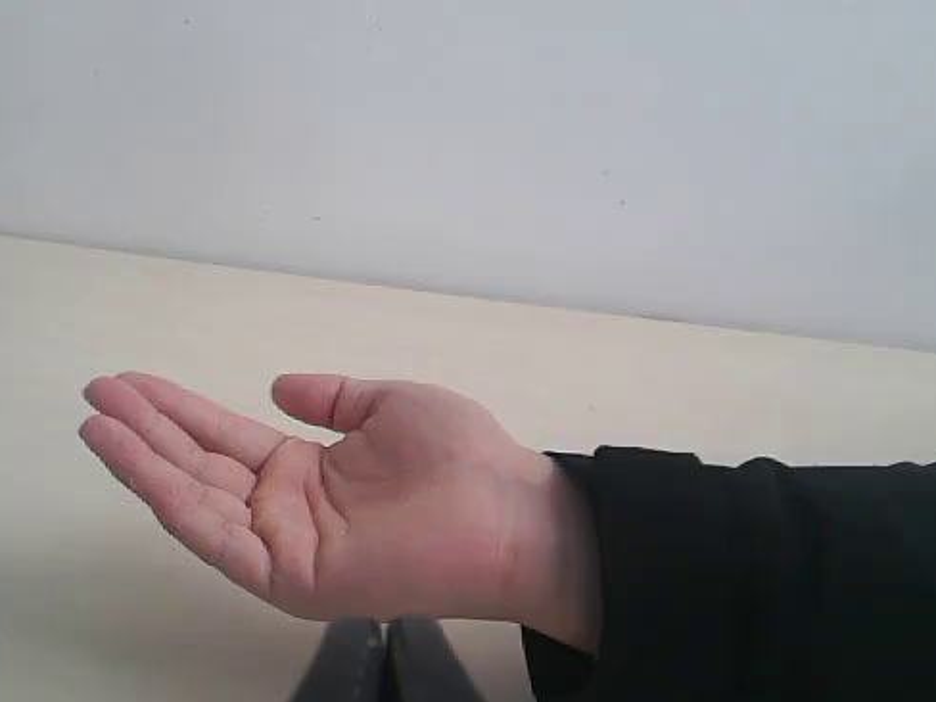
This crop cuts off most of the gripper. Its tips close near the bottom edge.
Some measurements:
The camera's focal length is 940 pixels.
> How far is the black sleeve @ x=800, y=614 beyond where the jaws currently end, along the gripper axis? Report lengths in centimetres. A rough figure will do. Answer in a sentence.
Projected onto the approach axis, the distance from the fingertips to the black sleeve @ x=800, y=614 comes to 12 centimetres.
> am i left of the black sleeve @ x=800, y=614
Yep
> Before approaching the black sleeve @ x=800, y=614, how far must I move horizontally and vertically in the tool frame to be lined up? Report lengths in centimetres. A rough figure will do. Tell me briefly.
You'd move 11 centimetres to the right and 6 centimetres down.
